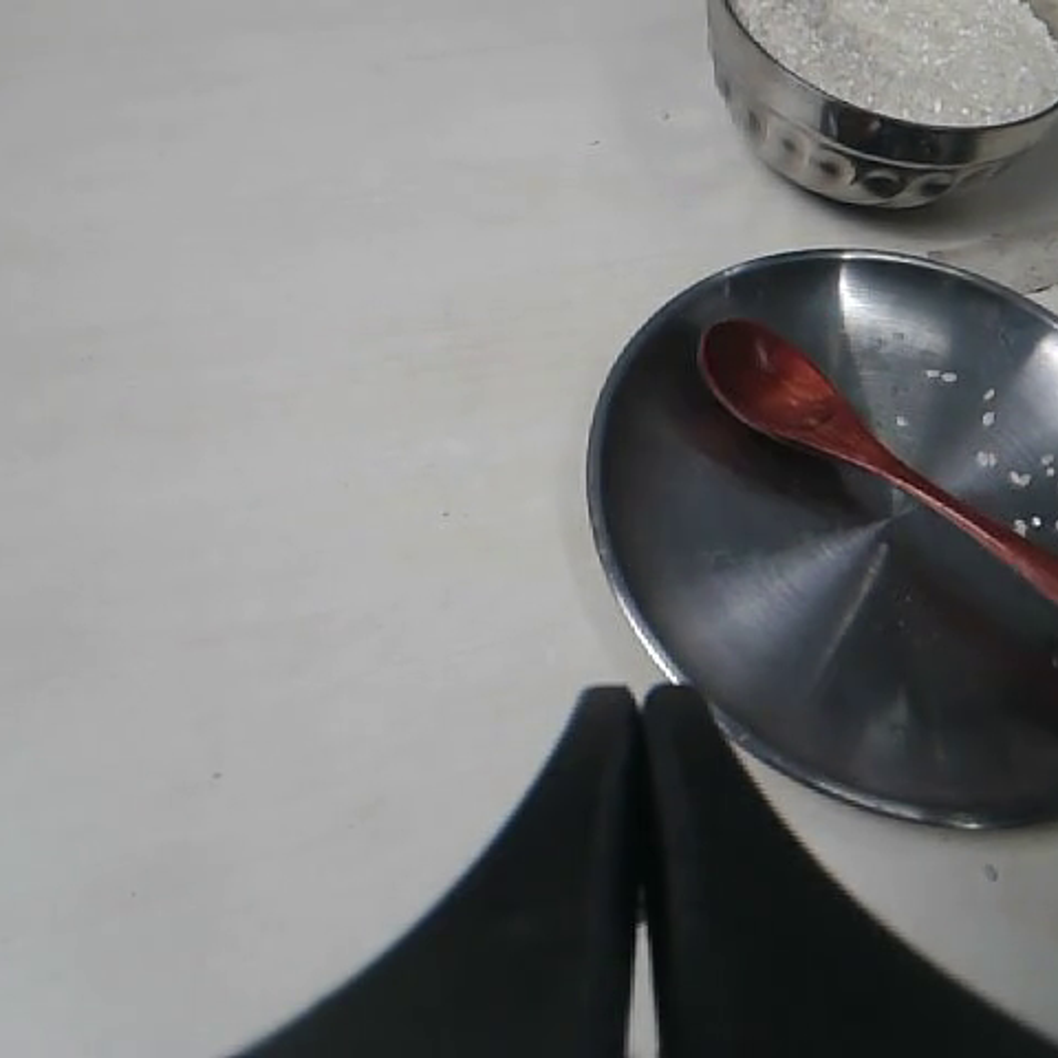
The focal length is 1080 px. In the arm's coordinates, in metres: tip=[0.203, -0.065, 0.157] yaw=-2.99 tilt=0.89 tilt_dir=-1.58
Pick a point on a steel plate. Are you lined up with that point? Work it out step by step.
Steel plate: pixel (739, 596)
Spot straight below the gripper: (497, 952)
Offset right in the image ≈ 0.066 m
Offset up in the image ≈ 0.099 m
Image right, in the arm's axes = (cos(yaw), sin(yaw)) = (cos(-2.99), sin(-2.99)) = (-0.989, -0.151)
Image up, in the arm's axes = (-sin(yaw), cos(yaw)) = (0.151, -0.989)
Move = offset right × image right + offset up × image up = 0.066 × (-0.989, -0.151) + 0.099 × (0.151, -0.989) = (-0.050, -0.108) m
Goal = tip + move = (0.203, -0.065) + (-0.050, -0.108) = (0.153, -0.173) m
Distance to move = √((-0.050)² + (-0.108)²) = 0.119 m
Lined up (within 0.02 m)? 0.119 ≥ 0.02, so no
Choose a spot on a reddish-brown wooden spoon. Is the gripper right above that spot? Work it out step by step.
Reddish-brown wooden spoon: pixel (873, 452)
Spot straight below the gripper: (497, 952)
Offset right in the image ≈ 0.112 m
Offset up in the image ≈ 0.152 m
Image right, in the arm's axes = (cos(yaw), sin(yaw)) = (cos(-2.99), sin(-2.99)) = (-0.989, -0.151)
Image up, in the arm's axes = (-sin(yaw), cos(yaw)) = (0.151, -0.989)
Move = offset right × image right + offset up × image up = 0.112 × (-0.989, -0.151) + 0.152 × (0.151, -0.989) = (-0.088, -0.167) m
Goal = tip + move = (0.203, -0.065) + (-0.088, -0.167) = (0.115, -0.232) m
Distance to move = √((-0.088)² + (-0.167)²) = 0.189 m
Lined up (within 0.02 m)? 0.189 ≥ 0.02, so no
